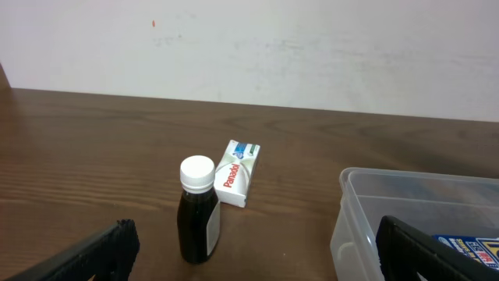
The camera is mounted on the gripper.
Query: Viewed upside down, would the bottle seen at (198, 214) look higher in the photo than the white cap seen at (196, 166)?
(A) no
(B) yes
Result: B
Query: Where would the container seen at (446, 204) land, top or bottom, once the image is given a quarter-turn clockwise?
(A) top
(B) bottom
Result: B
